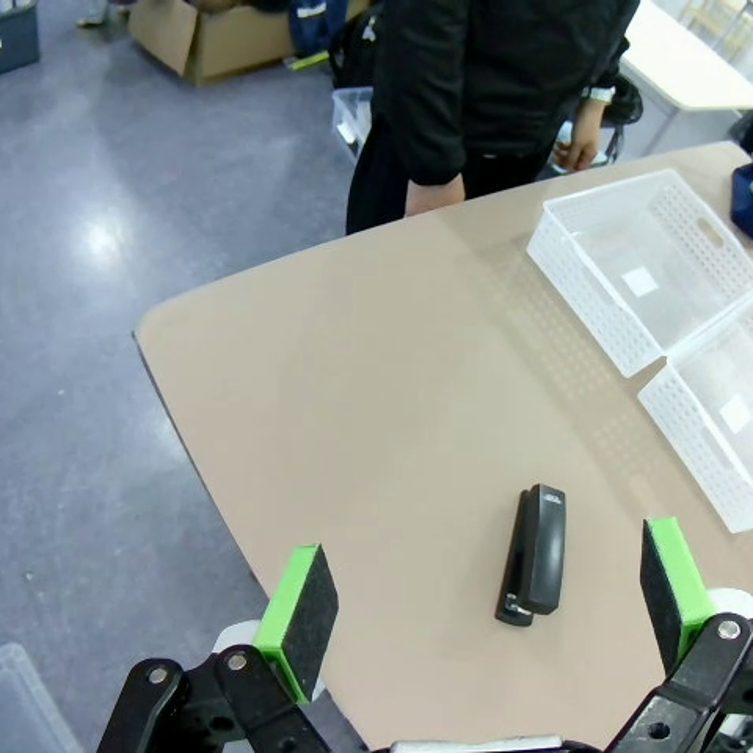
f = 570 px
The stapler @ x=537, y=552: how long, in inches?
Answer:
About 4.8 in.
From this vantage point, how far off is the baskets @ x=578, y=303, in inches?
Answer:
About 24.5 in.
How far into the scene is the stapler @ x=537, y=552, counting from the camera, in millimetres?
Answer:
About 434 mm.
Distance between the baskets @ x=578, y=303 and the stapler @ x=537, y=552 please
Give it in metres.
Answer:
About 0.304 m.
